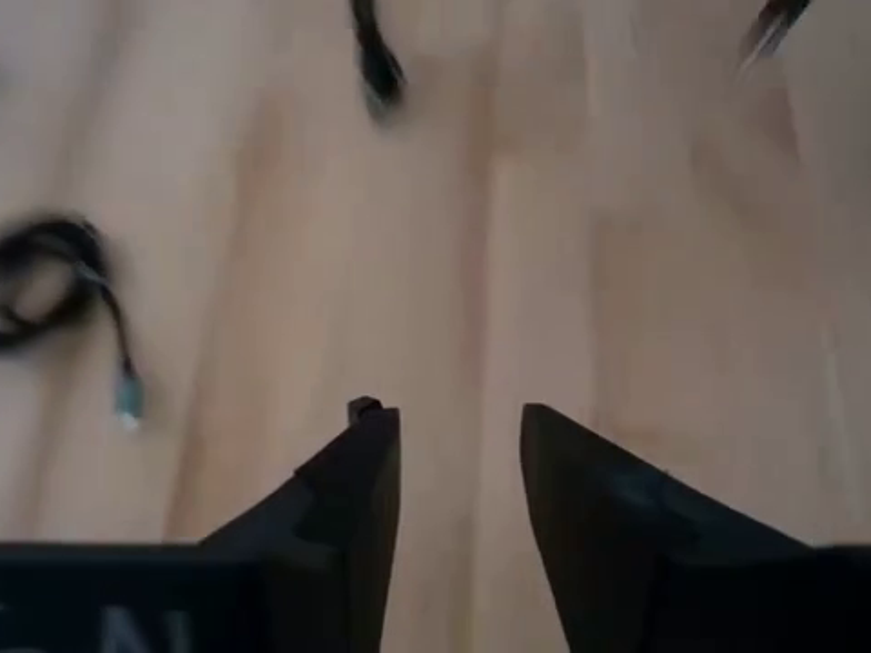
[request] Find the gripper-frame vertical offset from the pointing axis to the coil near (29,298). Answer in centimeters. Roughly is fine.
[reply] Down by 4 cm
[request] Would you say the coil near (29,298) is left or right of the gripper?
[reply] Left
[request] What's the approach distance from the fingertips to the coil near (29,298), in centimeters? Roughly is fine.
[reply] 22 cm
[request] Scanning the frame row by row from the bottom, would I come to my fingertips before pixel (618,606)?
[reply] No
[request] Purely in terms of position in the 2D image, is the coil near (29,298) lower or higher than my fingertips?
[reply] Higher
